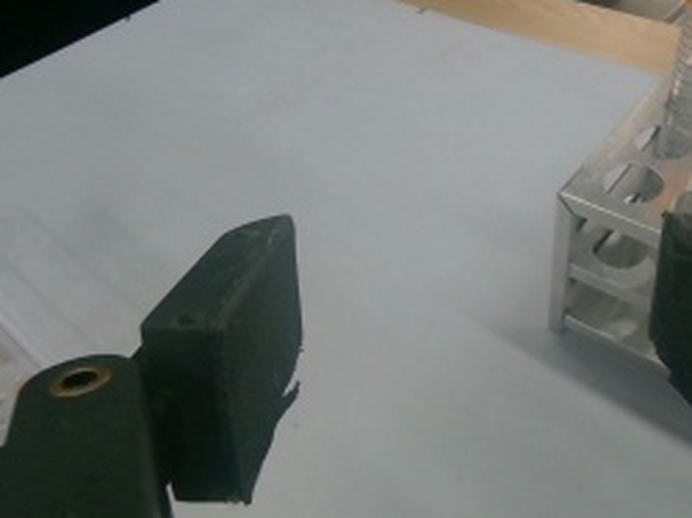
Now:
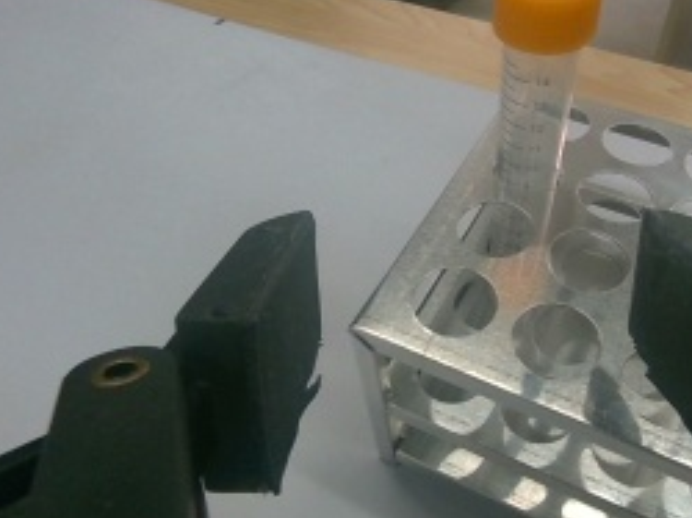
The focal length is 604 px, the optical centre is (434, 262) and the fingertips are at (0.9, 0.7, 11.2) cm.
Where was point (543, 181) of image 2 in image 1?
out of view
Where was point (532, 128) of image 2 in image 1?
out of view
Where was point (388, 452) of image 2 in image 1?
[557, 320]
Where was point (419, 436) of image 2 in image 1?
[587, 305]
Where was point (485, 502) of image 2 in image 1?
[635, 367]
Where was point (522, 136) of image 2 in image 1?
out of view
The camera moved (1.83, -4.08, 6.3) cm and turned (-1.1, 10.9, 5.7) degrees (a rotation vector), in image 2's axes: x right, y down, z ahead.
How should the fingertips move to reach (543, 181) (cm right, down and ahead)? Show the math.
Match in image 1: out of view, so can't triangulate
Estimated depth ≈ 15.0 cm
Right of the camera = (x − centre x) × depth / focal length = (543 − 434) × 15.0 / 604 = 2.7 cm
Down from the camera = (y − centre y) × depth / focal length = (181 − 262) × 15.0 / 604 = -2.0 cm
From the fingertips = (right, down, depth) − fingertips = (2.7, -2.0, 15.0) − (0.9, 0.7, 11.2) = (1.8, -2.7, 3.8) cm
Between the fingers? no
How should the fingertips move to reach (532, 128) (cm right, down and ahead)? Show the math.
Match in image 1: out of view, so can't triangulate
Estimated depth ≈ 13.7 cm
Right of the camera = (x − centre x) × depth / focal length = (532 − 434) × 13.7 / 604 = 2.2 cm
Down from the camera = (y − centre y) × depth / focal length = (128 − 262) × 13.7 / 604 = -3.0 cm
From the fingertips = (right, down, depth) − fingertips = (2.2, -3.0, 13.7) − (0.9, 0.7, 11.2) = (1.3, -3.7, 2.5) cm
Between the fingers? no
